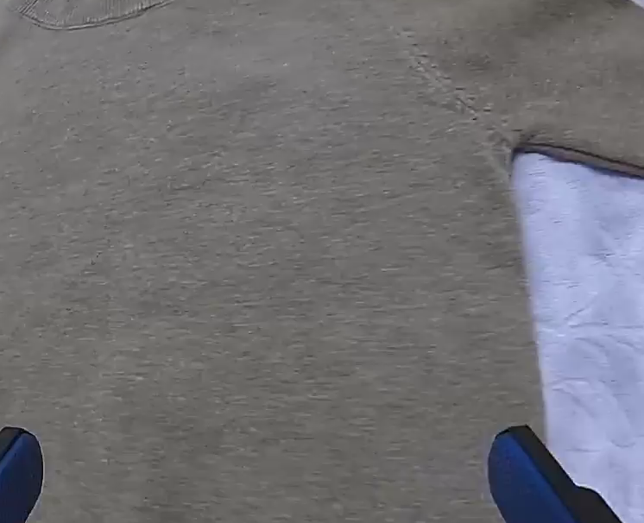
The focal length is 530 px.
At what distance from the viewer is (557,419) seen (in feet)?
0.674

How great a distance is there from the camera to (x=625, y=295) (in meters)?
0.219

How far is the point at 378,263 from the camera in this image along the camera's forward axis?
0.212 m

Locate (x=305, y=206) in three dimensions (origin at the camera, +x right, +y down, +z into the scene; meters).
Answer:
(-0.007, -0.023, 0.219)

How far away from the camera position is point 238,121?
23.0 centimetres

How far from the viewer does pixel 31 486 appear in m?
0.097

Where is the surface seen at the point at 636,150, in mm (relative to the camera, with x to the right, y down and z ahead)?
(160, -56, 231)

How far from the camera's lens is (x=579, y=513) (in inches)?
3.02

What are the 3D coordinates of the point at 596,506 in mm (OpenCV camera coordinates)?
(50, 42, 78)

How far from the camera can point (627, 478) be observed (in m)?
0.198

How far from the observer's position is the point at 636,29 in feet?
0.805

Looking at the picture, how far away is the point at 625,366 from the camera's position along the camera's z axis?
0.210 metres
